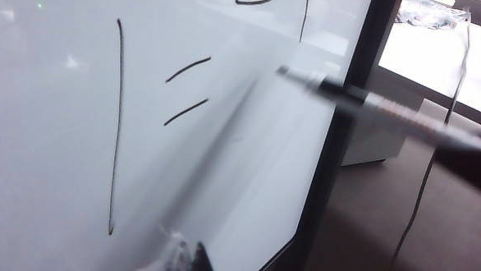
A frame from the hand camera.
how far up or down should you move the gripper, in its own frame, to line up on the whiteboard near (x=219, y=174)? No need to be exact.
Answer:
10 centimetres down.
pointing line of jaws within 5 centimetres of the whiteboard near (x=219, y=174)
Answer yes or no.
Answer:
No
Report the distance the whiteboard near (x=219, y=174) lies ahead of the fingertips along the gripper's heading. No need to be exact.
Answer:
16 centimetres.
